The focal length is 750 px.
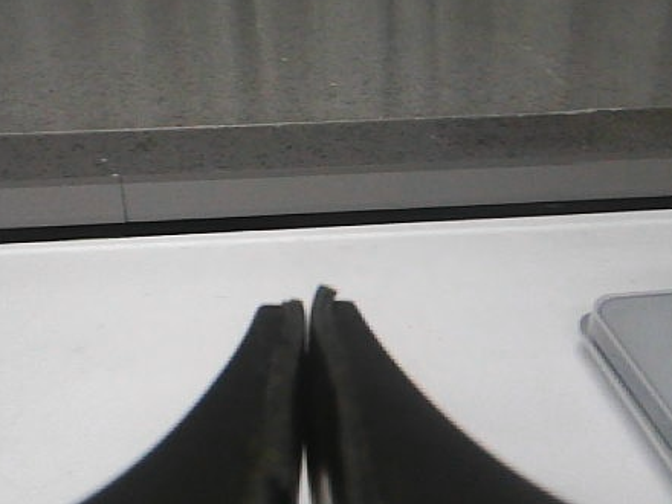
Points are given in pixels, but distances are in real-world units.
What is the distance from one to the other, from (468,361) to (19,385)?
27.7 centimetres

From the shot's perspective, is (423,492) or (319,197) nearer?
(423,492)

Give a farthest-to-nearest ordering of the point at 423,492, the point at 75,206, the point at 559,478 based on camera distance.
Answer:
the point at 75,206
the point at 559,478
the point at 423,492

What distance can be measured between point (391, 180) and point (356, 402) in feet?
1.731

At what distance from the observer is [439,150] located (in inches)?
23.06

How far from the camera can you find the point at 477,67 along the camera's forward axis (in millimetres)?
668

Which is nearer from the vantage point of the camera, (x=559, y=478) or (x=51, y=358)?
(x=559, y=478)

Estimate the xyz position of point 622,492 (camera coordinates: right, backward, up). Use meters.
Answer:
(0.145, -0.404, -0.121)

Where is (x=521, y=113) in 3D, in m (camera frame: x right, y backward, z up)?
(0.143, -0.578, 0.107)

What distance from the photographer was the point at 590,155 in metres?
0.605

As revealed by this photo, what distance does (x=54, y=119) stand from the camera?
564 mm

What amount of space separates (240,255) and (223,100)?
0.426 ft

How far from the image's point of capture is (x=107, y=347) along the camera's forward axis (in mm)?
491

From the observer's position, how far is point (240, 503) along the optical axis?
0.222 feet

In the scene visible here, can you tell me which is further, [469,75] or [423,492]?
[469,75]

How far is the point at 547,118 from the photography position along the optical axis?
581 millimetres

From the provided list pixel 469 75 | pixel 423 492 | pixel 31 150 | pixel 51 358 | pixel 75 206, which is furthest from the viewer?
pixel 469 75

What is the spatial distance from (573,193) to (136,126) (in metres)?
0.363

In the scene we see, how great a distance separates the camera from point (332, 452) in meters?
0.090

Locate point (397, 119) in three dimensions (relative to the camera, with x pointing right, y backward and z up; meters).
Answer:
(0.048, -0.569, 0.101)

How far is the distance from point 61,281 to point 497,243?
33.5 cm

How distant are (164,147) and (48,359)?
176 mm

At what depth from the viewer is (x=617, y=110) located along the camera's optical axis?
0.587 m
